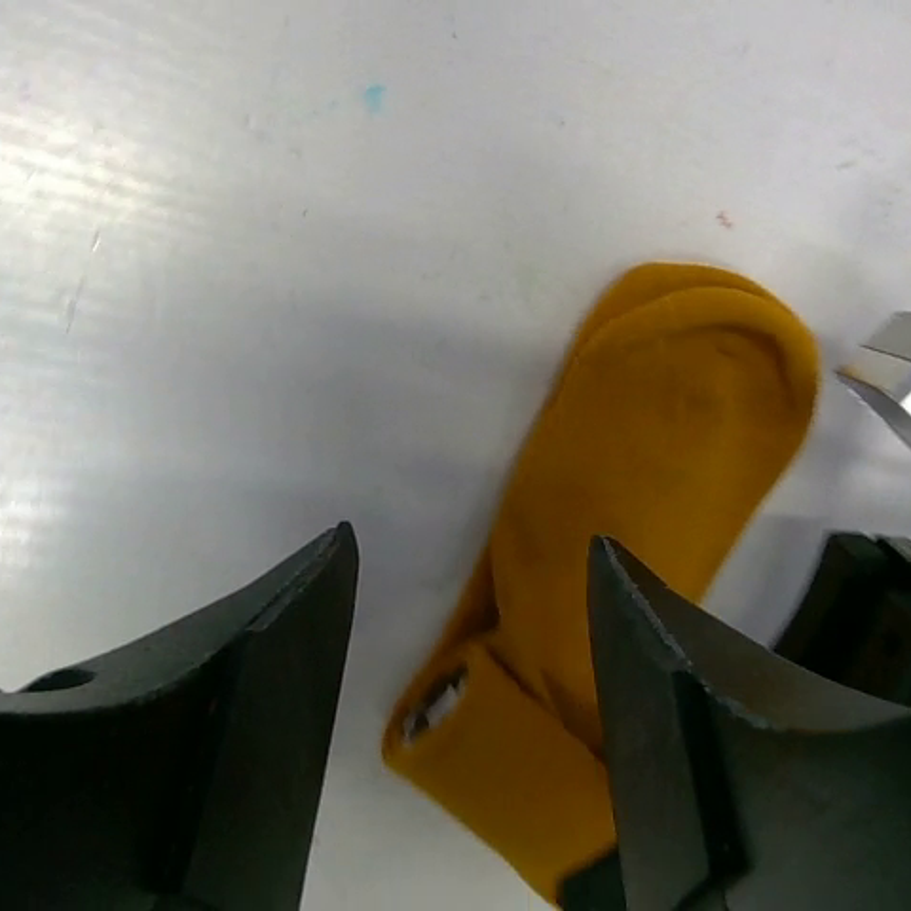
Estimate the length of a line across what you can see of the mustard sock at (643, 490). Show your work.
True size ≈ 17.4 cm
Opposite edges: (477, 834), (745, 280)
Size in the image = √((745 - 477)² + (834 - 280)²) = 615 px
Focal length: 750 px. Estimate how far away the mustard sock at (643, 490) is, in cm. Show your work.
Distance = focal length × true size / size in the image = 750 × 17.4 / 615 = 21.2 cm
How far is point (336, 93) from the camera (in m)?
0.167
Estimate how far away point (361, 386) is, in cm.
18.4
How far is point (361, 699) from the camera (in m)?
0.202
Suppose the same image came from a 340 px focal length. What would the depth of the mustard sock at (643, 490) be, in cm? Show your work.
Distance = focal length × true size / size in the image = 340 × 17.4 / 615 = 9.6 cm
